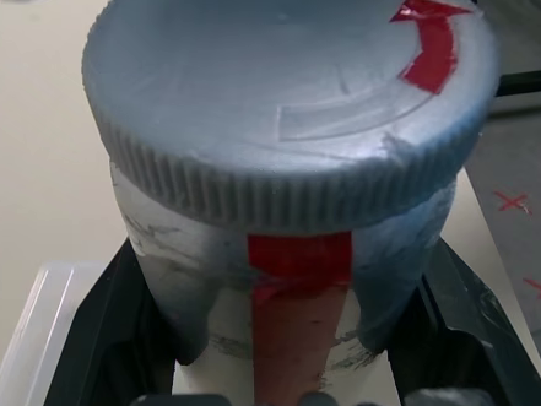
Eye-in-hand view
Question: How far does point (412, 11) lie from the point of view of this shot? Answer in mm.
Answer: 68 millimetres

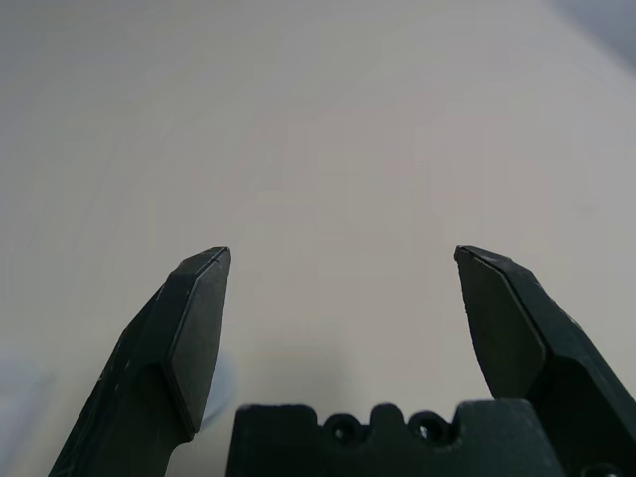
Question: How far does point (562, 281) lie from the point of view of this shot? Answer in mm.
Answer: 253 millimetres

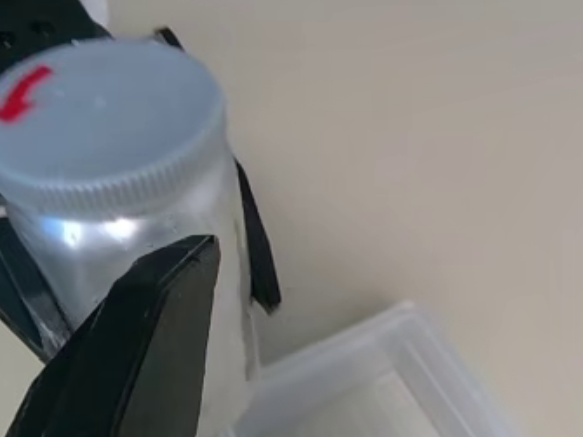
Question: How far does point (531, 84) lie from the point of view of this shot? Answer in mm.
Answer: 490 millimetres

